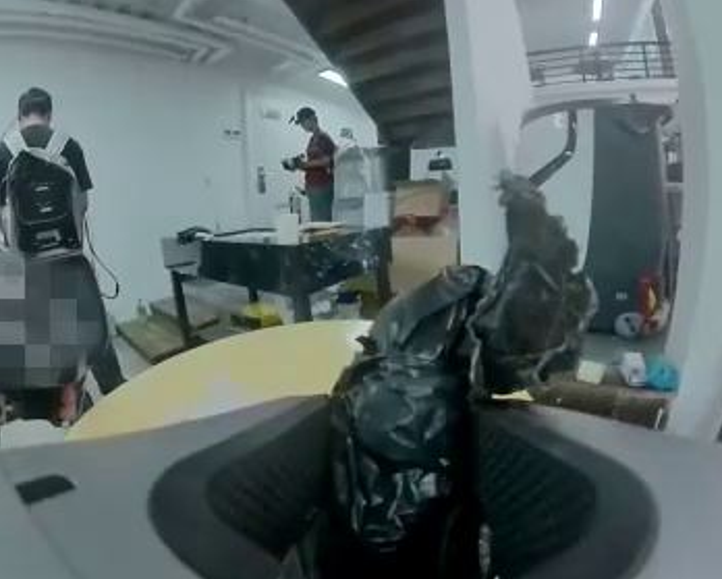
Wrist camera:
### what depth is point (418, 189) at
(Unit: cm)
176.3 cm.

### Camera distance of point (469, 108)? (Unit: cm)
105.1 cm.

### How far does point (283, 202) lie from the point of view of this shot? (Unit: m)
3.883 m.

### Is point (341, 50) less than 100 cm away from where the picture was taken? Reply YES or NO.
NO.

